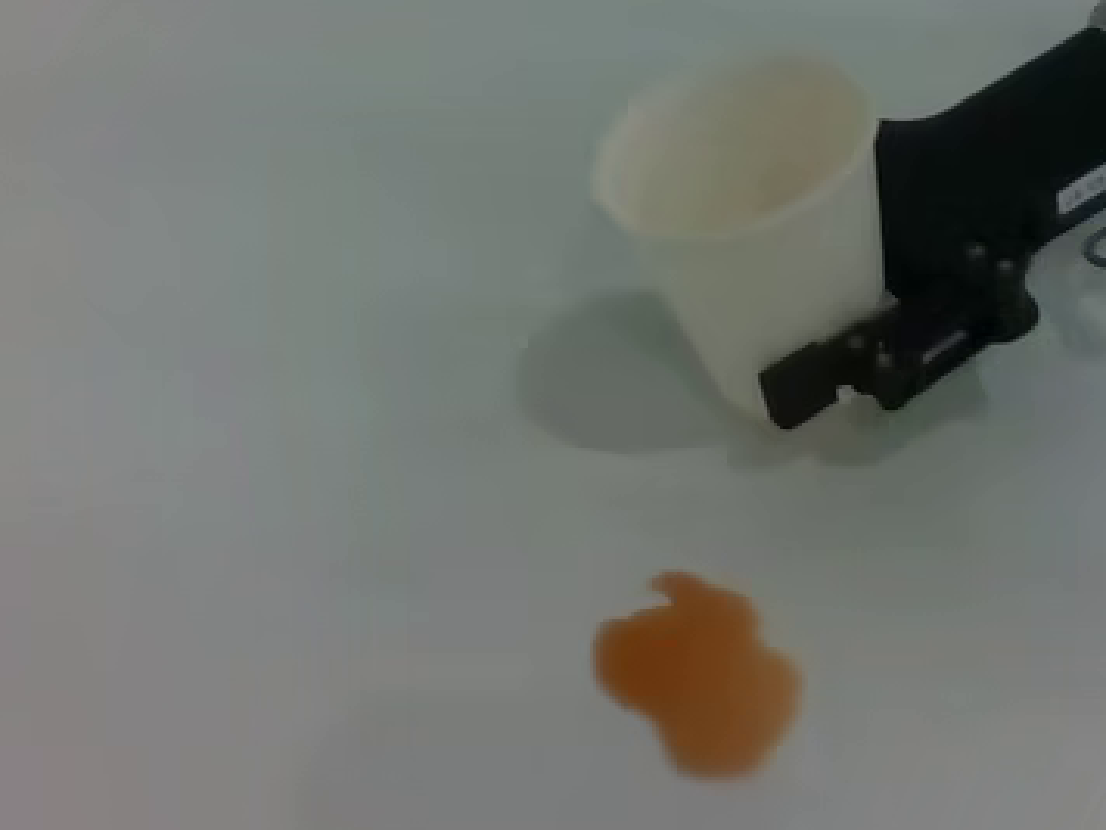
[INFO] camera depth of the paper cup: 51.2 centimetres
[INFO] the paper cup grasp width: 6.8 centimetres
